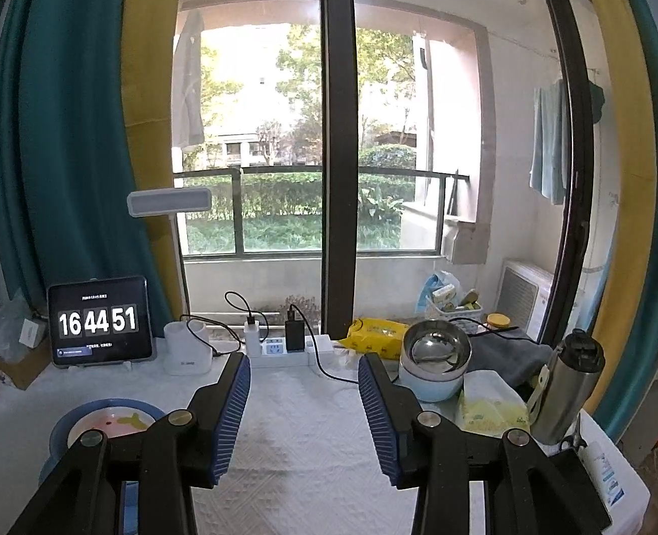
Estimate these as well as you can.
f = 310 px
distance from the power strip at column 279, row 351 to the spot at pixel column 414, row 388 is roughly 27.1 cm
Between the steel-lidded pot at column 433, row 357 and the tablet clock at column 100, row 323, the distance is 64.4 cm.
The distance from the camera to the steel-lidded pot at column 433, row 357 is 48.0 cm.
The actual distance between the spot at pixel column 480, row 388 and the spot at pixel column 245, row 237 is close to 190.3 cm.
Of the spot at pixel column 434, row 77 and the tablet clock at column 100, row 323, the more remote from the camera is the spot at pixel column 434, row 77.
